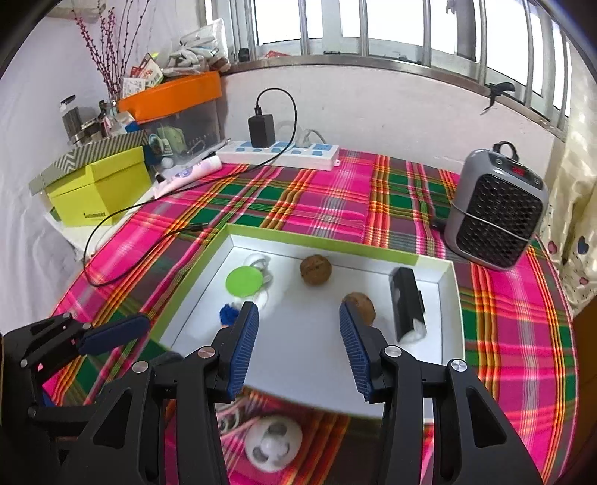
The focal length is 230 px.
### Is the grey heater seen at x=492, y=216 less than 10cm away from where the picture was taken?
No

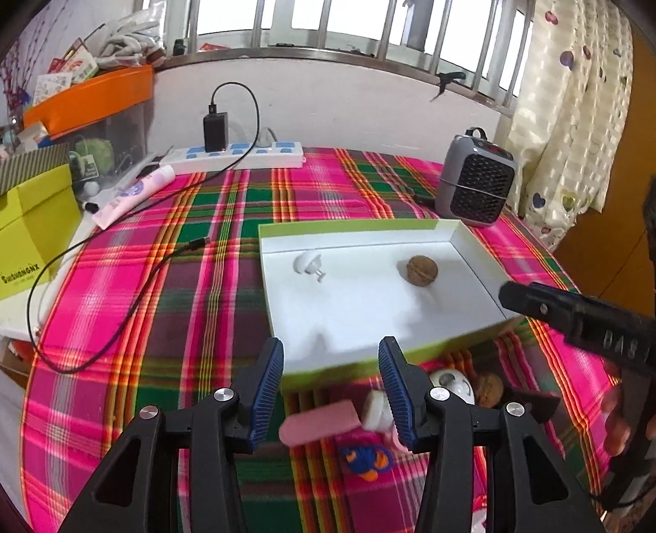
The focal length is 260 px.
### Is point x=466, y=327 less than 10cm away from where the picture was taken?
No

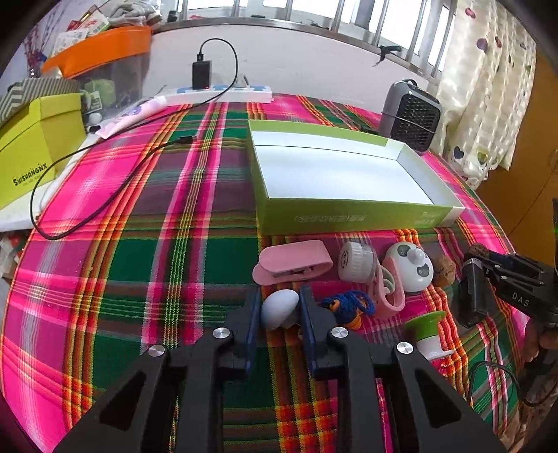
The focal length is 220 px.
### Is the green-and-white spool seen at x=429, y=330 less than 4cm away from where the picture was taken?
No

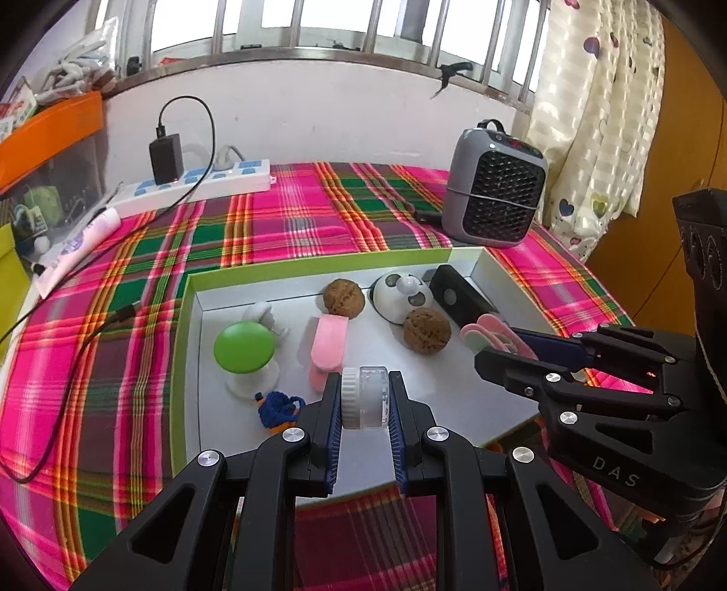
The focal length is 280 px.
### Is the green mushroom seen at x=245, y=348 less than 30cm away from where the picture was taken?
Yes

